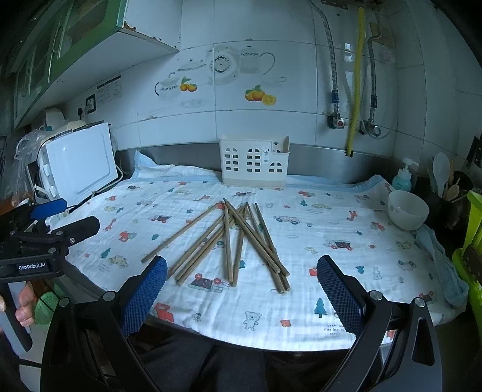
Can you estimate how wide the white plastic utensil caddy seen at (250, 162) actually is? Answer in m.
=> roughly 0.187 metres
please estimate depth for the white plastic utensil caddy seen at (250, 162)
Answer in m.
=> roughly 0.499 metres
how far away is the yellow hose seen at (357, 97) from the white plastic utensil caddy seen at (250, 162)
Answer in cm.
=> roughly 40.6 centimetres
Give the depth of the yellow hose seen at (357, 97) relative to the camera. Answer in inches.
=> roughly 16.3 inches
